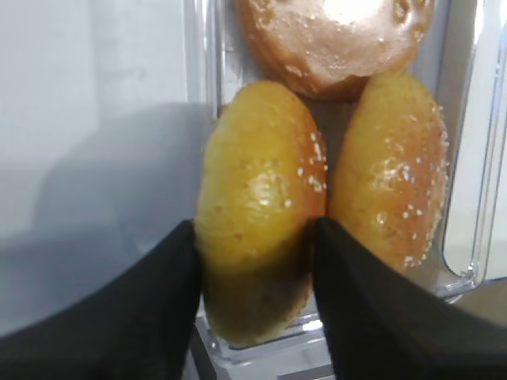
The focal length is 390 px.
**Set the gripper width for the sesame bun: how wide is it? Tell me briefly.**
From the image, the width of the sesame bun is estimated at 3.3 cm.

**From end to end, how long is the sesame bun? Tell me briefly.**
The longest side of the sesame bun is approximately 8.5 cm.

